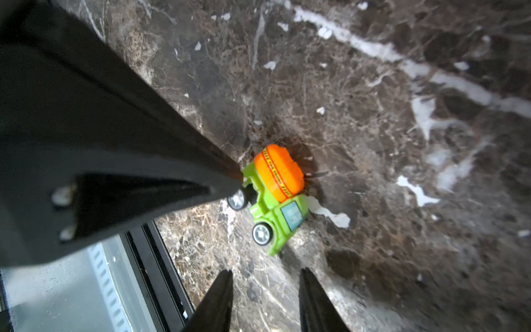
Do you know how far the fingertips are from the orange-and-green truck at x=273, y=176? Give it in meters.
0.048 metres
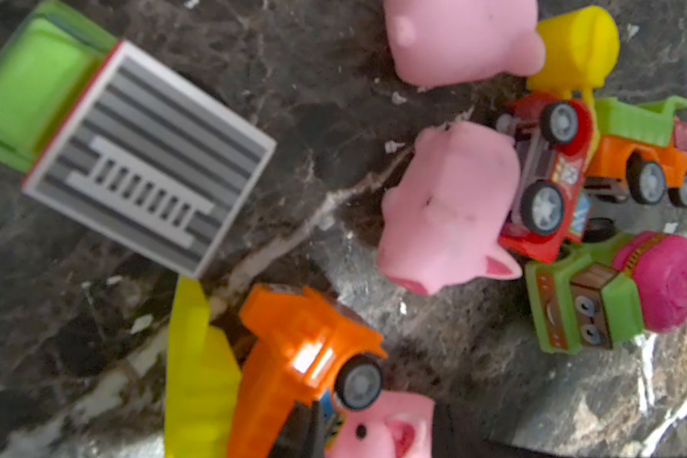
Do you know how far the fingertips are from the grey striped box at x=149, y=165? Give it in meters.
0.065 metres
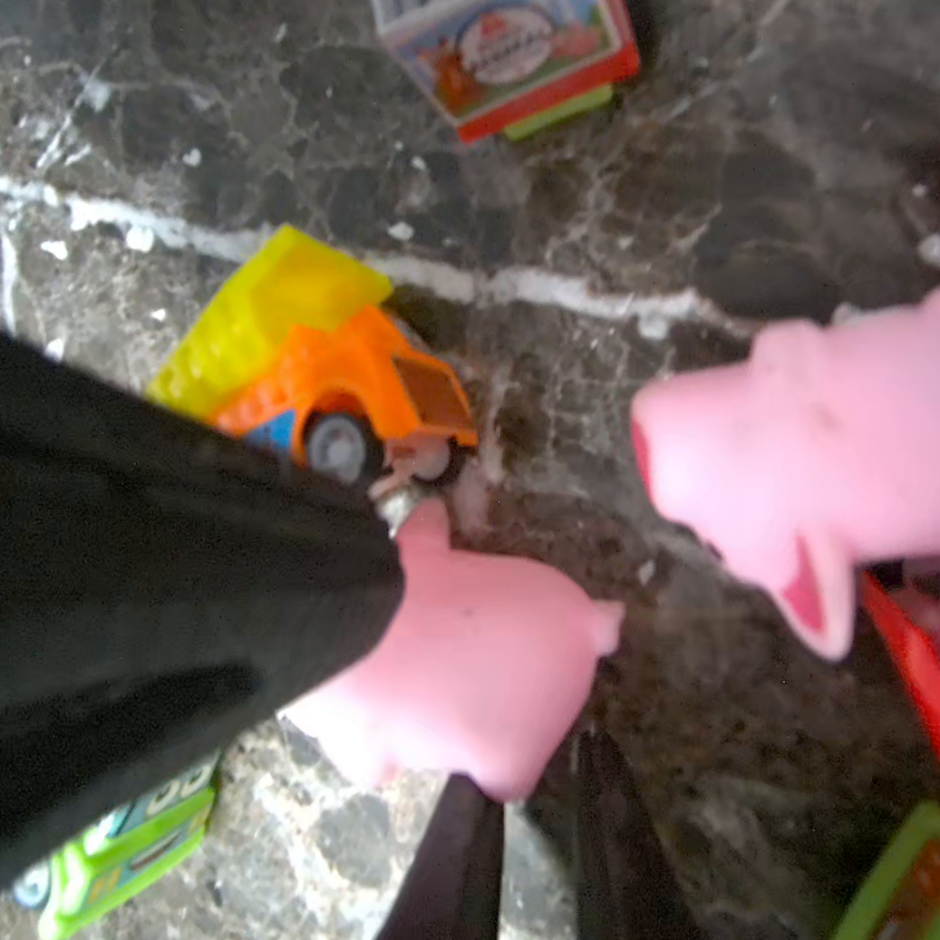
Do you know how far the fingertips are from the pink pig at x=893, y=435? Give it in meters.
0.069 metres
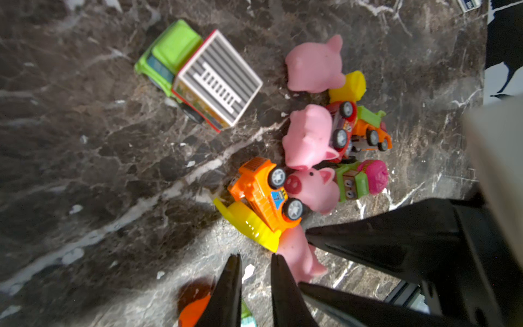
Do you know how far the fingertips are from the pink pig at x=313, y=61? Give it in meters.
0.119 metres
